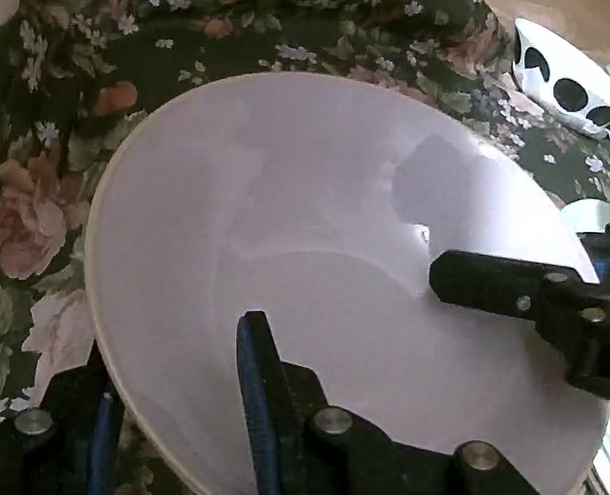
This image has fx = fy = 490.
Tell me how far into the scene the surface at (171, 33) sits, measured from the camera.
25 cm
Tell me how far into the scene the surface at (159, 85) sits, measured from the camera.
23 cm
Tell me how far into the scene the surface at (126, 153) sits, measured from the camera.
11 cm
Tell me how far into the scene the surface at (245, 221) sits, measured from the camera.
16 cm
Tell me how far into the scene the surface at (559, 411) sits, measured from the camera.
13 cm
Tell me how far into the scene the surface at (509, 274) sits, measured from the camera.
15 cm
